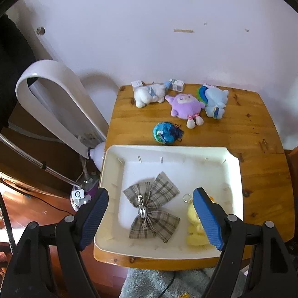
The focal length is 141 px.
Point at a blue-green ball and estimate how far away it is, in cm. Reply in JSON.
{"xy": [164, 132], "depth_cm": 37.3}
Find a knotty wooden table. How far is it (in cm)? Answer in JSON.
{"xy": [258, 160], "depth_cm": 34.3}
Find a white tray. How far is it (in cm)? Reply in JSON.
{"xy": [171, 152], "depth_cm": 31.9}
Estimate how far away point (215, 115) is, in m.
0.38
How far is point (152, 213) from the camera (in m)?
0.31
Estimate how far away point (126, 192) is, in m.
0.32
